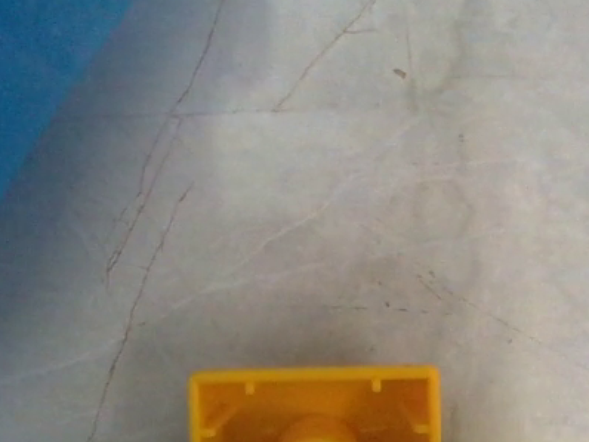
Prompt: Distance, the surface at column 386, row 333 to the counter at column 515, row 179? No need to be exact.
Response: 33 millimetres

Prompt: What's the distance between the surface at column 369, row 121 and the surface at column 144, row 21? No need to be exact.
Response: 42 millimetres

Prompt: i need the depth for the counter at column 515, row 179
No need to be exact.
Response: 94 millimetres

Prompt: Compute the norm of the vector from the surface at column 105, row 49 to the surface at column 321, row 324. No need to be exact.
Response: 60 millimetres

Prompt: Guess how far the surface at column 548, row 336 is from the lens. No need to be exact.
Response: 91 millimetres

